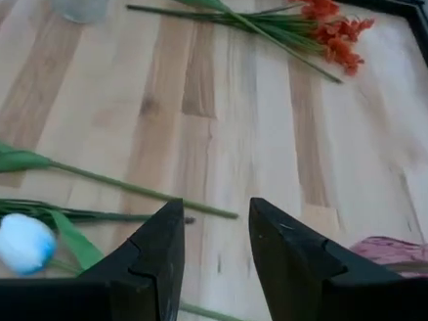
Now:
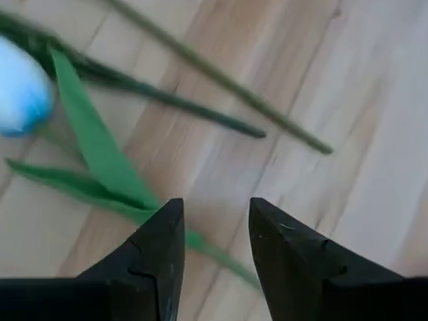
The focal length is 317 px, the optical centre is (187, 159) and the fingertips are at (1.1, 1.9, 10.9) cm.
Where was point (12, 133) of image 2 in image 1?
[32, 270]
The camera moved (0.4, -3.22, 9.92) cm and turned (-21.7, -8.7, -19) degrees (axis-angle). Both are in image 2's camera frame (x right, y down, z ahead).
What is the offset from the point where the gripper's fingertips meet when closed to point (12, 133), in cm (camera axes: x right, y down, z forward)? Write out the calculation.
In image 1: (32, 270)
Lens distortion: small
With the camera's turn undone = (32, 270) rotated by (21.7, 8.7, 19) degrees = (85, 101)
Shift in x = 85 - 12 = 73 px
Pixels from centre = 85 - 187 = -102 px
Depth = (focal length * move right - pixels from centre * move ahead) / shift = (317 * 0.4 - (-102) * 9.92) / 73 = (126.8 - (-1011.84)) / 73 = 1138.64 / 73 = 15.6 cm
Right of the camera = (x - centre x) * depth / focal length = (12 - 187) * 15.6 / 317 = -8.6 cm
Down from the camera = (y - centre y) * depth / focal length = (133 - 159) * 15.6 / 317 = -1.3 cm
From the fingertips = (right, down, depth) - fingertips = (-8.6, -1.3, 15.6) - (1.1, 1.9, 10.9) = (-9.7, -3.2, 4.7) cm
Between the fingers? no
